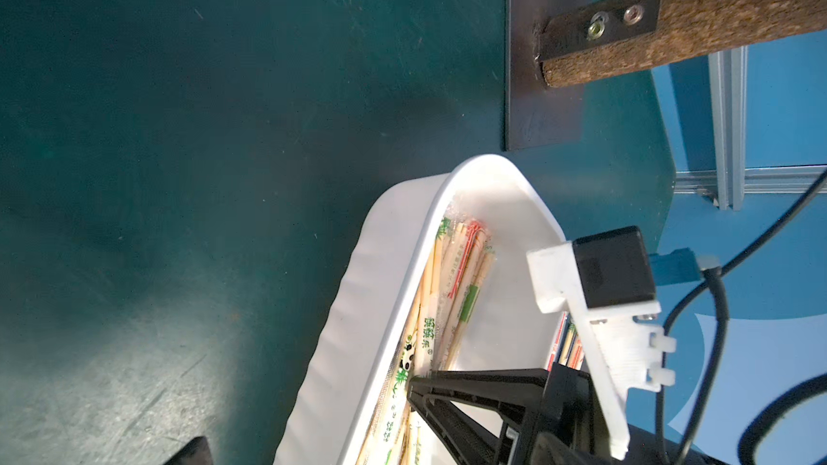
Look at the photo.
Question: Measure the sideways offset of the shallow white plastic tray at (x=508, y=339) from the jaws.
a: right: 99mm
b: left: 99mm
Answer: a

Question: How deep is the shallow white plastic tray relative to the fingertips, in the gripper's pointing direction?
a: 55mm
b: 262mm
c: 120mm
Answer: c

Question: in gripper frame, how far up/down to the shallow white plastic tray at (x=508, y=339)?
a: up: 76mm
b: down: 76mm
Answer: b

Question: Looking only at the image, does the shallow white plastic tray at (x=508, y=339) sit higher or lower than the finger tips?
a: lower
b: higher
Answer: b

